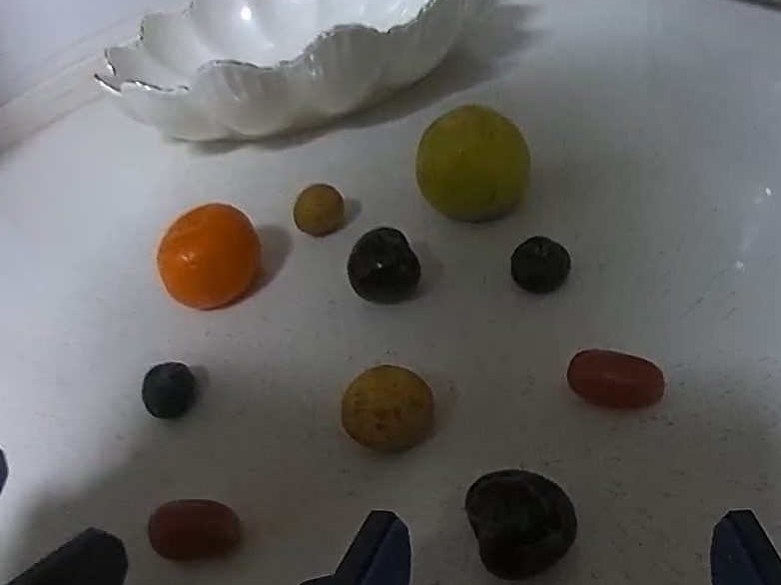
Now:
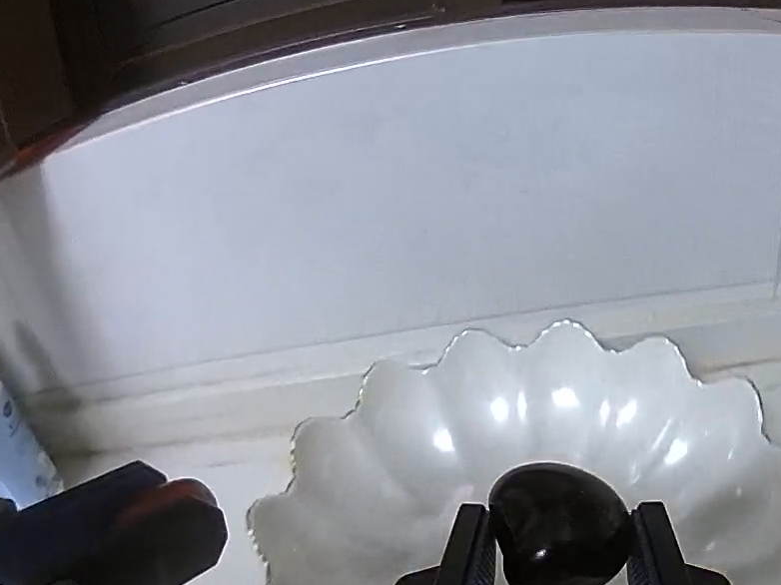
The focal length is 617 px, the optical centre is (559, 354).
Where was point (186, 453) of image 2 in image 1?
[62, 124]
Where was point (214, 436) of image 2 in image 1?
[83, 103]
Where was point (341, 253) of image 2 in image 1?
out of view
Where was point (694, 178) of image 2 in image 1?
out of view
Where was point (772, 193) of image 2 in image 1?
out of view
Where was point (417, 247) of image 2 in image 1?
out of view
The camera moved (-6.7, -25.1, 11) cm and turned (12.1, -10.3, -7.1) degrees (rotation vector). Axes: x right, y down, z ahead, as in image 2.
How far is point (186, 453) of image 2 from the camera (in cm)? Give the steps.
Same point in image 1: (62, 124)
Lens distortion: too large to triangulate
Depth by eye ≈ 41.9 cm
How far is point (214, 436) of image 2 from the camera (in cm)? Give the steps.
Same point in image 1: (83, 103)
Lens distortion: too large to triangulate
Depth by eye ≈ 43.0 cm
